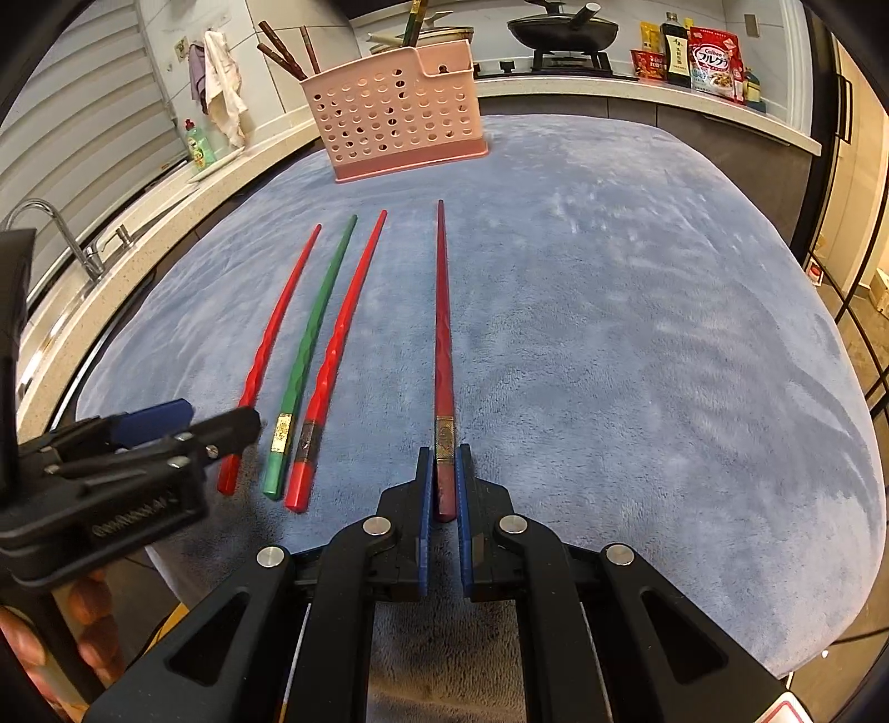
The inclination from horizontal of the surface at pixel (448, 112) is 89 degrees.
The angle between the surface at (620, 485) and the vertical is 90 degrees.
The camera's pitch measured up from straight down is 41 degrees.
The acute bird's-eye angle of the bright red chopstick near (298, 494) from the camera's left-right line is 80 degrees.
